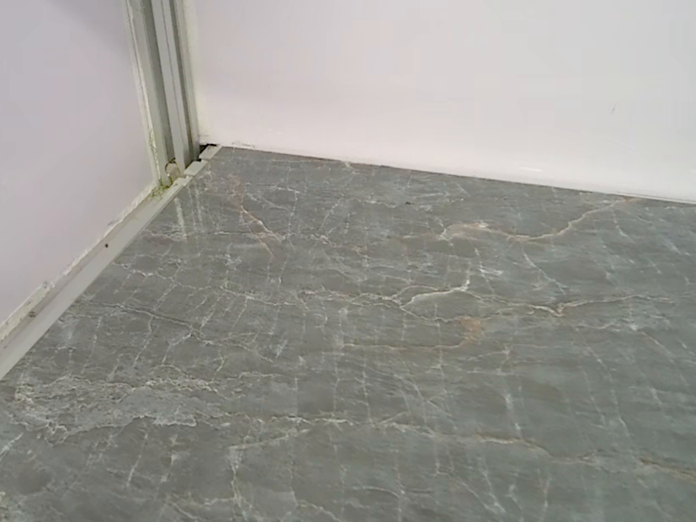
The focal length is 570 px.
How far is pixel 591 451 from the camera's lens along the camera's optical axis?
0.255m

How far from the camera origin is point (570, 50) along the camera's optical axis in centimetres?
41.5

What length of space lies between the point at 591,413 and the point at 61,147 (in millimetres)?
352

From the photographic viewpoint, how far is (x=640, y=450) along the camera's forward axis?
257 millimetres

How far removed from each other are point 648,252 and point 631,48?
12.4 cm

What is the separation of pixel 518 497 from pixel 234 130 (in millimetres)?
366

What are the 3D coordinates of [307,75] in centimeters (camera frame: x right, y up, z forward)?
(-3.6, 13.6, 46.1)

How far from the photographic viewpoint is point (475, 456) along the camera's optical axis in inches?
9.79

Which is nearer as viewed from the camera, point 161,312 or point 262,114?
point 161,312

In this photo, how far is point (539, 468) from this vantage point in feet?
0.811

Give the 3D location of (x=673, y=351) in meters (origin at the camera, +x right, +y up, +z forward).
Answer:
(0.152, -0.042, 0.307)

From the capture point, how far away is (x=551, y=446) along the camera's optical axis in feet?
0.840

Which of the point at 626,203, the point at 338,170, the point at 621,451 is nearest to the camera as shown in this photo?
the point at 621,451

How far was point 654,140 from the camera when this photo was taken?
428 mm

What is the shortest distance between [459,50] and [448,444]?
27.5 cm

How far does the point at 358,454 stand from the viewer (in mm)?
245

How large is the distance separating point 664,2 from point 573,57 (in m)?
0.051

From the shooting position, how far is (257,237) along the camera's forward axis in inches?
14.74

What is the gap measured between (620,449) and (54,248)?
35.1cm

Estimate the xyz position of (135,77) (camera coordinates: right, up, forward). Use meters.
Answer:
(-0.174, 0.139, 0.446)

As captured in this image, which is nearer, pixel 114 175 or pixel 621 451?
pixel 621 451

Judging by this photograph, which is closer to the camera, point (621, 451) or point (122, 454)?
point (122, 454)

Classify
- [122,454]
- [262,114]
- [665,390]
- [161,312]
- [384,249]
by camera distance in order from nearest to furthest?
[122,454]
[665,390]
[161,312]
[384,249]
[262,114]
